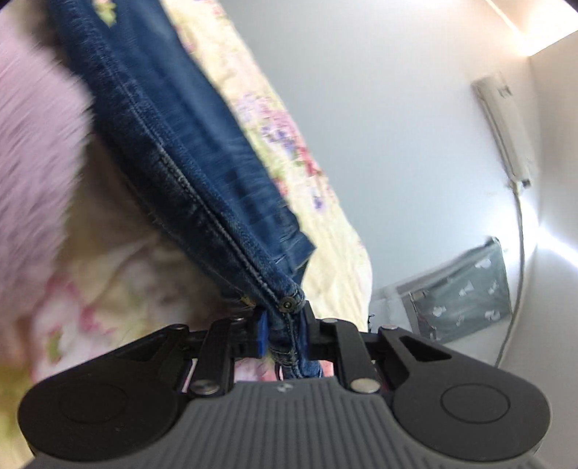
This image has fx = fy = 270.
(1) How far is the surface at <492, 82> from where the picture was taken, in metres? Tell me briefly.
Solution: In camera coordinates, the surface at <492, 82> has a depth of 1.445 m.
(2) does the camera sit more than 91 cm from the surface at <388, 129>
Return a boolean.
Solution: True
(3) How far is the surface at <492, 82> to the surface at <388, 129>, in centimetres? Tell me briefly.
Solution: Taking depth into account, the surface at <492, 82> and the surface at <388, 129> are 103.7 cm apart.
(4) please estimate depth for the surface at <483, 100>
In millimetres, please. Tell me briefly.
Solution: Measured from the camera, the surface at <483, 100> is 1570 mm away.
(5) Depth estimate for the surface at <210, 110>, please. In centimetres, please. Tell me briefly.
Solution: The range from the camera to the surface at <210, 110> is 42.2 cm.
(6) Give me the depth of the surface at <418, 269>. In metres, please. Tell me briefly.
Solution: The camera is separated from the surface at <418, 269> by 2.128 m.
